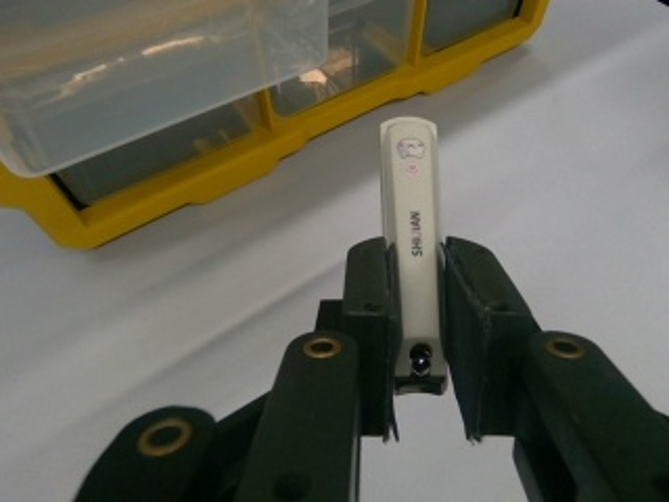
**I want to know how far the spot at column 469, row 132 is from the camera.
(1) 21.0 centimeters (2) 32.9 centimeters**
2

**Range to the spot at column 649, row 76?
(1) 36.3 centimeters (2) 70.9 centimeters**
1

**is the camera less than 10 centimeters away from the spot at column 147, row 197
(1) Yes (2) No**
2

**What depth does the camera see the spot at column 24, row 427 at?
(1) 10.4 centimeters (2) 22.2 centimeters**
2

